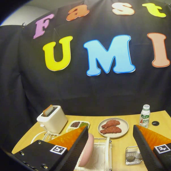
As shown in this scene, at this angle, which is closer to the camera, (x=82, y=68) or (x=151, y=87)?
(x=151, y=87)

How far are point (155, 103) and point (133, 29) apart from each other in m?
0.669

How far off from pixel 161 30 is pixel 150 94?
59.0 cm

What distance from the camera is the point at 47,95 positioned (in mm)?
851

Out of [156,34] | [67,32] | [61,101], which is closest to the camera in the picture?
[156,34]

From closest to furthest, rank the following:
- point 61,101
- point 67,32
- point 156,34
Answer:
point 156,34 → point 67,32 → point 61,101

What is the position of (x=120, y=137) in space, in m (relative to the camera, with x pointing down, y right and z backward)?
(0.340, 0.174, -0.418)

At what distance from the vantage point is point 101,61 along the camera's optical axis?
61.4cm

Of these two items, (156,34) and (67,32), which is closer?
(156,34)

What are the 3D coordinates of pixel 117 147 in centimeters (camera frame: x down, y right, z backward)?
(36.4, 13.5, -35.0)

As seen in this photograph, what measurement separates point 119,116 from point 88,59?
535mm

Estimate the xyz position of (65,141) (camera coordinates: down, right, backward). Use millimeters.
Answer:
(78, -31, -95)

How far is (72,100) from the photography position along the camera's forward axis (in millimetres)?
777

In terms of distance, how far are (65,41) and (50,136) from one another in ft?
2.668

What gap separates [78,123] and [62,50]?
25.58 inches

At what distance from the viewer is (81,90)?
2.384 feet

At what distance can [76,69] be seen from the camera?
2.291 ft

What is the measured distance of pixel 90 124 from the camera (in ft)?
2.028

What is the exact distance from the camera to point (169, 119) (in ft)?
1.285

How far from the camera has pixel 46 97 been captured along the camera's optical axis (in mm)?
858

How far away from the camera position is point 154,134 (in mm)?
80

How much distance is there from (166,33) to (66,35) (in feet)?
2.597

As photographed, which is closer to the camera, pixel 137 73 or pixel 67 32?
pixel 137 73
